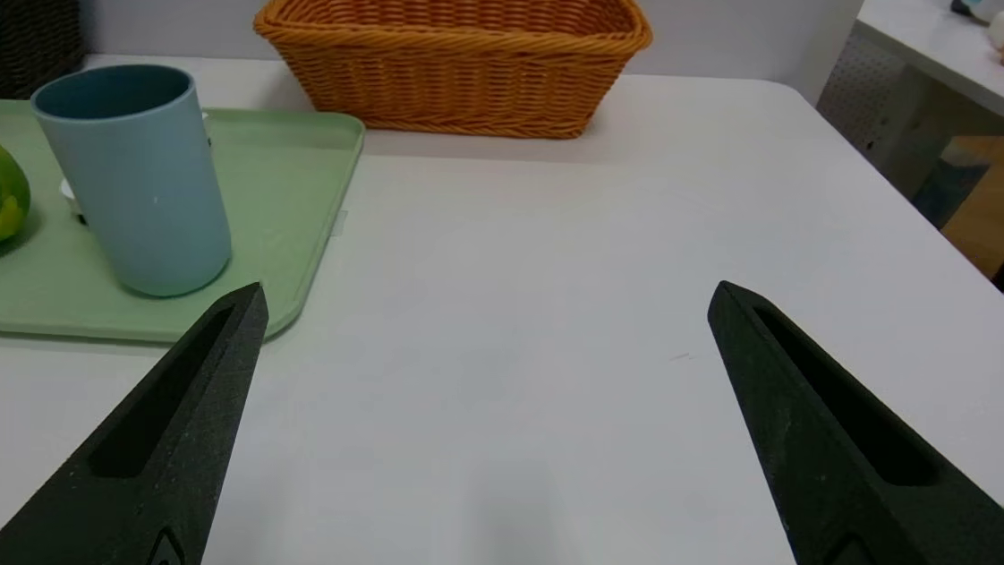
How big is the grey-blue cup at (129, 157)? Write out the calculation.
Physical size ~ 12.0 cm
Edges: (106, 67), (165, 296)
Size in pixels = sqrt((165 - 106)**2 + (296 - 67)**2) = 236 px
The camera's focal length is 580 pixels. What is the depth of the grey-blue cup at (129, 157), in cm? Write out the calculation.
Distance = focal length * physical size / size in pixels = 580 * 12.0 / 236 = 29.5 cm
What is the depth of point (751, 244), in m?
0.373
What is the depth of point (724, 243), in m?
0.373
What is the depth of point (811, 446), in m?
0.083
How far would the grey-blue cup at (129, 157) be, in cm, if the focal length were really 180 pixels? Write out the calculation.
Distance = focal length * physical size / size in pixels = 180 * 12.0 / 236 = 9.2 cm
